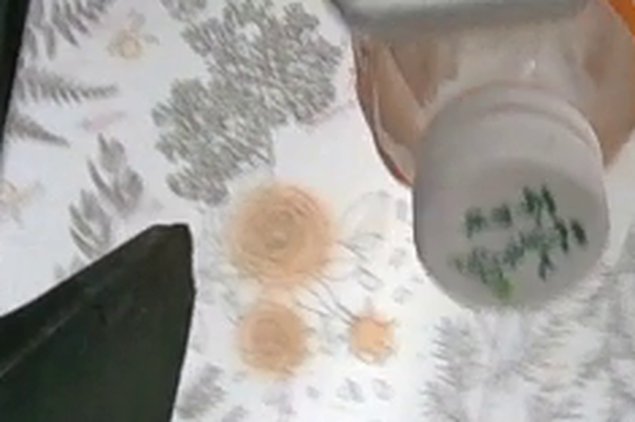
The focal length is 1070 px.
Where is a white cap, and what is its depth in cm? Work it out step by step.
Position in the image: (512, 220)
Opposite edges: (504, 85), (516, 306)
Size in pixels = √((516 − 504)² + (306 − 85)²) = 221 px
Actual size ≈ 3.5 cm
Distance from the camera = focal length × actual size ÷ size in pixels = 1070 × 3.5 ÷ 221 = 16.9 cm
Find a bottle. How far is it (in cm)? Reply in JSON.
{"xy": [501, 120], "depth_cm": 16.4}
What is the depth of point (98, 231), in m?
0.406
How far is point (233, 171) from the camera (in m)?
0.408
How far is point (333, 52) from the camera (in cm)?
40.5
